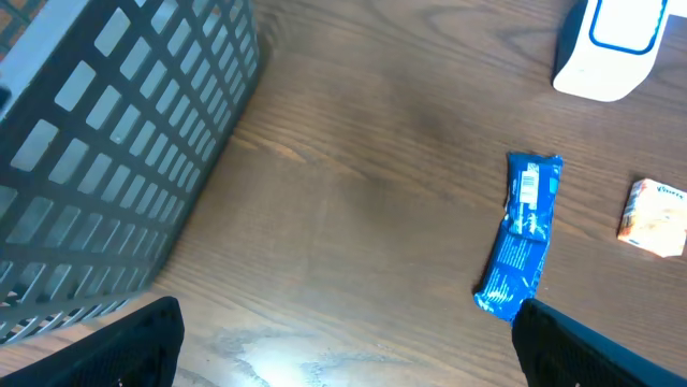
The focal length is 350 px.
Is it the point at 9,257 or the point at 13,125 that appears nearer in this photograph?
the point at 13,125

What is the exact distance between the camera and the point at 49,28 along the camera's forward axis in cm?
15.7

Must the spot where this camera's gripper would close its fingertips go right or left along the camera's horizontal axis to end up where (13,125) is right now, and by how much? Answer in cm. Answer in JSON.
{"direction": "left", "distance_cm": 14.7}

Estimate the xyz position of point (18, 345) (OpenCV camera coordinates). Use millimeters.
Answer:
(-343, 159, 363)

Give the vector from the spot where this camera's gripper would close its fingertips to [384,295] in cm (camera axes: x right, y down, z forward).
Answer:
(4.4, 7.7, 28.7)

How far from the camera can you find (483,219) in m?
0.405

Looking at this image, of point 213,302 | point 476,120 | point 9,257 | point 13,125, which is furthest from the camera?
point 476,120

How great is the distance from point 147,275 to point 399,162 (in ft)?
0.992

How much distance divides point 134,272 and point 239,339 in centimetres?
12.7

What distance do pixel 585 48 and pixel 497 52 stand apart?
0.339 feet

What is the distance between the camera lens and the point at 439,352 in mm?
367

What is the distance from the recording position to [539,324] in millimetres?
84

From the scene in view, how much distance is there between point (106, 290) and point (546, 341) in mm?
322

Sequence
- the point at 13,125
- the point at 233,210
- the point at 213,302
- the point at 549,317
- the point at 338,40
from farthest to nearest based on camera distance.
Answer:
the point at 338,40, the point at 233,210, the point at 213,302, the point at 13,125, the point at 549,317

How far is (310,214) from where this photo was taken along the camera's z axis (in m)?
0.405

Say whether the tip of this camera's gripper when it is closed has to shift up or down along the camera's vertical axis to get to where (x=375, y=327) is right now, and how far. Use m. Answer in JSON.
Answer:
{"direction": "down", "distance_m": 0.109}

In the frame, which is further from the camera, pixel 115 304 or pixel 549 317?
pixel 115 304

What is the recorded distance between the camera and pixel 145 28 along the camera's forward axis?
208 mm

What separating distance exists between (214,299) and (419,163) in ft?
0.922

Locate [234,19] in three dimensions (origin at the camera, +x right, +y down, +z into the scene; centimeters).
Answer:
(-10.0, -15.5, 31.0)

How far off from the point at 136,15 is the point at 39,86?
0.070m

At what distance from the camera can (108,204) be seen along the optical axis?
9.43 inches

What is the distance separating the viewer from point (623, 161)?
42.5cm

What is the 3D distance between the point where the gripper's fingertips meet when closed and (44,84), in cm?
17.4

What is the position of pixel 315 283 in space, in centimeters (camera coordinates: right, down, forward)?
(-3.4, 9.8, 38.5)

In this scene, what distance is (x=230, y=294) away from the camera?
382 millimetres
